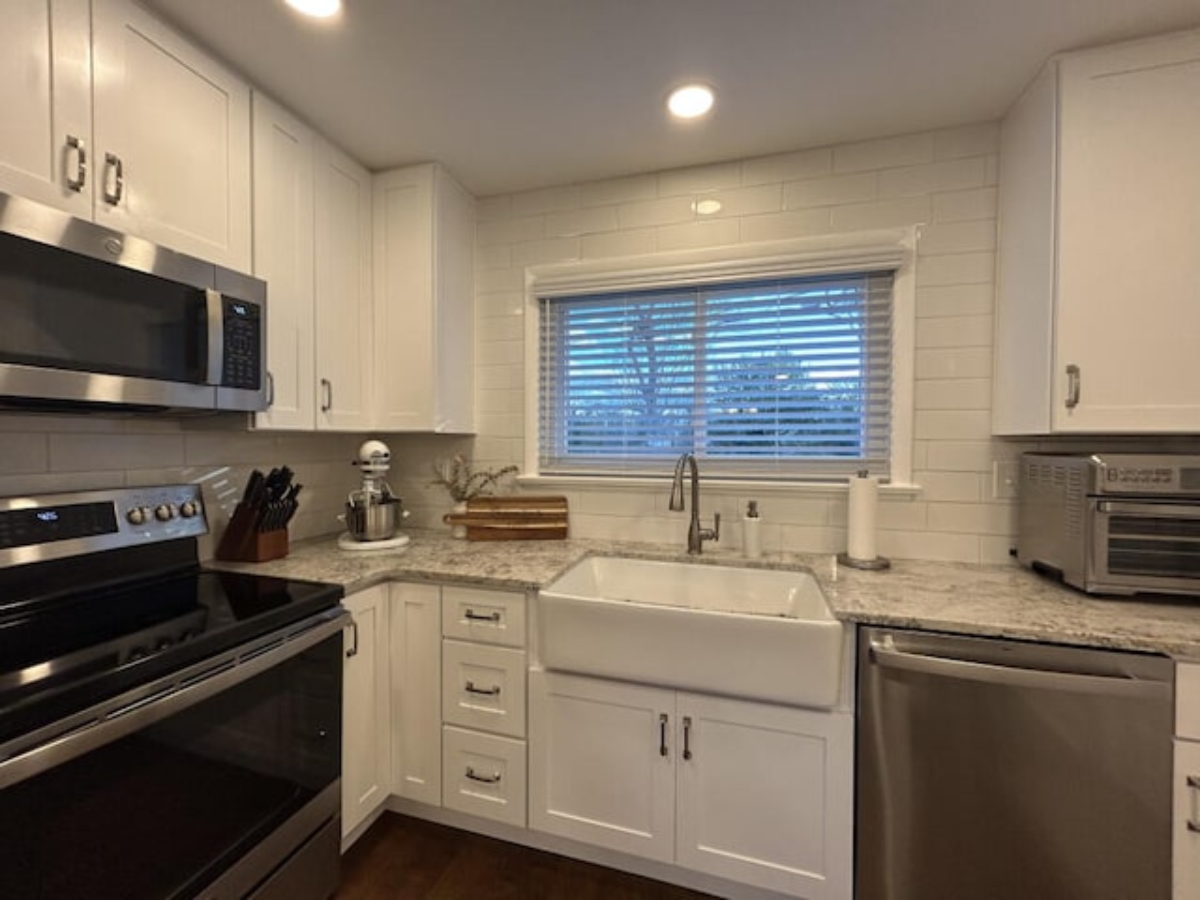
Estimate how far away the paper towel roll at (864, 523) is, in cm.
174.6
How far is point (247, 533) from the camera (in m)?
1.73
